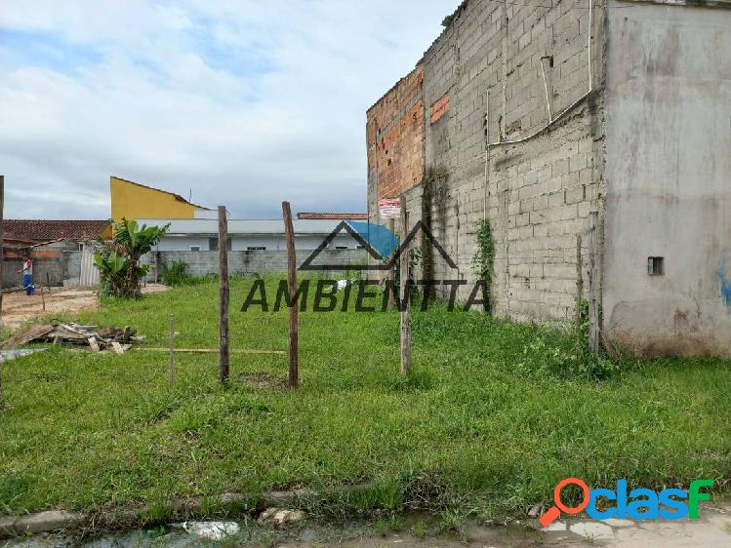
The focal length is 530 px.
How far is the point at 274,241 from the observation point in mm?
32870

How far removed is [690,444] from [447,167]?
28.2 feet

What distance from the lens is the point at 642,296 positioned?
682 centimetres

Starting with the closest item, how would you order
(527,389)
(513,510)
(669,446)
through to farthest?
1. (513,510)
2. (669,446)
3. (527,389)

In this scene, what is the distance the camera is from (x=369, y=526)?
3250 mm

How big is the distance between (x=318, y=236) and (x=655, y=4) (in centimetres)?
2583

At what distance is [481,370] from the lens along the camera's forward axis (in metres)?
6.47

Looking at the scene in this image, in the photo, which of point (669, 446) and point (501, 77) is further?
point (501, 77)

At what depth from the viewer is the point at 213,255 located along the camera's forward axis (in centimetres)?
2393

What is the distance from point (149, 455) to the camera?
387 cm

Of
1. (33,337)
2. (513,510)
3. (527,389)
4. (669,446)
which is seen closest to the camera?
(513,510)

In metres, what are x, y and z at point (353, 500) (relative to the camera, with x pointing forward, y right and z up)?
(3.45, -0.08, -1.47)

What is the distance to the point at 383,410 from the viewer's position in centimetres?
487

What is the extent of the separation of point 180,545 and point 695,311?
264 inches

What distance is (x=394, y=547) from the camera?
300 centimetres

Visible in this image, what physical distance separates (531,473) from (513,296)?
18.9 feet

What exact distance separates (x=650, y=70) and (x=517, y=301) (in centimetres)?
391

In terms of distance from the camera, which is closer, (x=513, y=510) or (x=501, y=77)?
(x=513, y=510)

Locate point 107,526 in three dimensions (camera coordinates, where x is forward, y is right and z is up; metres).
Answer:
(3.21, -1.55, -1.52)

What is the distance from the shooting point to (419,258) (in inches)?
515

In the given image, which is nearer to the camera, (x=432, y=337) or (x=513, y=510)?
(x=513, y=510)

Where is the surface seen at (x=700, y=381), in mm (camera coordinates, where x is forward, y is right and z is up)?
(5871, 3685, -1187)

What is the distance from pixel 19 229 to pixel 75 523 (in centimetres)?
4086
